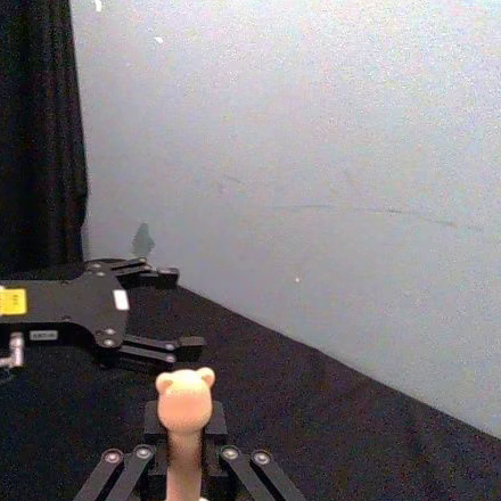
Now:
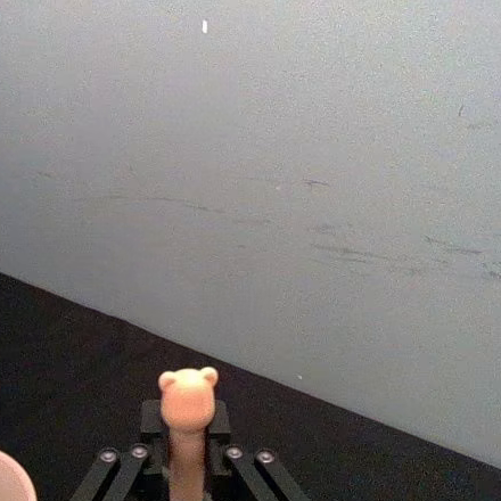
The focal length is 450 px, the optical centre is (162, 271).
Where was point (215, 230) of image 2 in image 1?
[467, 255]
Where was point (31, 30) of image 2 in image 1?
[235, 22]
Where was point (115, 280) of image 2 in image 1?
[309, 303]
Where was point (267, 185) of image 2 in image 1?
out of view
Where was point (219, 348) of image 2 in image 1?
[450, 403]
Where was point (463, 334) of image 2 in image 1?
out of view
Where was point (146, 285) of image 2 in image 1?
[351, 312]
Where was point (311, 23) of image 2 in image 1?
out of view
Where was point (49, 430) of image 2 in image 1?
hidden
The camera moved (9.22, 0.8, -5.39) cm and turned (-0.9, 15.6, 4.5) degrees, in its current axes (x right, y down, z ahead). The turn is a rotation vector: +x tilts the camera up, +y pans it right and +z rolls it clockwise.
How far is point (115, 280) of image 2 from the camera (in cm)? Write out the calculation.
Same point in image 1: (309, 303)
Lens distortion: small
Corrected for the turn = (309, 303) rotated by (0.9, -15.6, -4.5) degrees = (183, 288)
Parallax in x = 183 - 115 = 68 px
Pixels from centre = 183 - 162 = 21 px
Depth = (focal length * move right - pixels from centre * move ahead) / parallax = (450 * 9.22 - 21 * (-5.39)) / 68 = (4149 - (-113.19)) / 68 = 4262.19 / 68 = 62.7 cm
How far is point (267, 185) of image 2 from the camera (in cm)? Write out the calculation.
Same point in image 1: out of view, so can't triangulate
Depth ~ 45.1 cm
